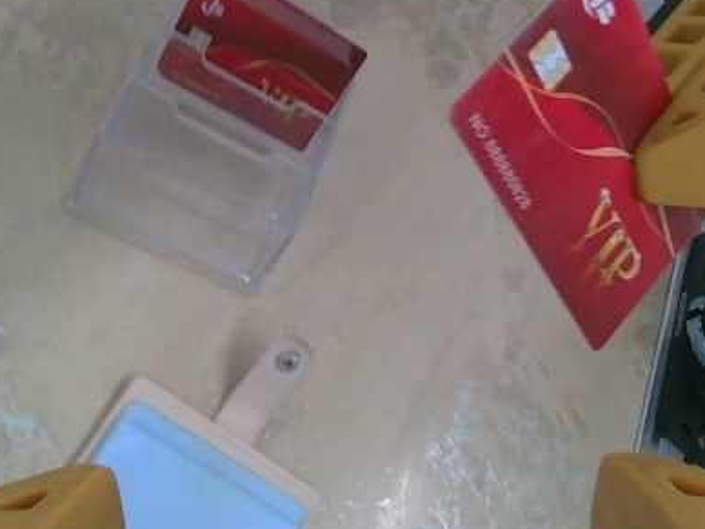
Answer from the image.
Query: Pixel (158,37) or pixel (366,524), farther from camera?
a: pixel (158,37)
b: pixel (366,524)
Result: a
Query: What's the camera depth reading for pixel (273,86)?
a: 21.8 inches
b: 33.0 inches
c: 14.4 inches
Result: c
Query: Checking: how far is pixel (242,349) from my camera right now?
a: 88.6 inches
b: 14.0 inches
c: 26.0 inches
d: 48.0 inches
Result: b
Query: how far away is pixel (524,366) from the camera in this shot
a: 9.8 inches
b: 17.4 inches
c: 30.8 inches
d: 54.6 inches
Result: b
